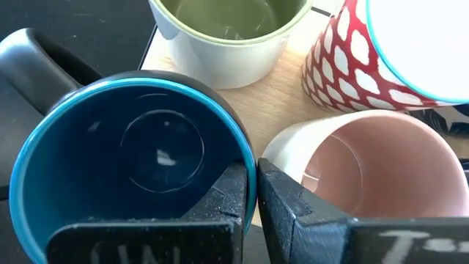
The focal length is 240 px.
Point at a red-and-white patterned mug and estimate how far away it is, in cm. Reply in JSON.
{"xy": [374, 67], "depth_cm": 11.1}
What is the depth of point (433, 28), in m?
0.105
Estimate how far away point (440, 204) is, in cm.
13.2
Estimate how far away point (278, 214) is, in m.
0.069
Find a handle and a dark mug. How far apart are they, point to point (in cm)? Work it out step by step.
Handle: pixel (46, 72), depth ≈ 10.1 cm
Dark mug: pixel (130, 147), depth ≈ 14.1 cm
Difference in the image plane ≈ 3.9 cm
Depth difference = 14.1 - 10.1 = 4.0 cm
Total distance = sqrt(difference in the image plane^2 + depth difference^2) = sqrt(3.9^2 + 4.0^2) = 5.6 cm
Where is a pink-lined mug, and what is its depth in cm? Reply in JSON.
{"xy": [368, 158], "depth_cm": 19.5}
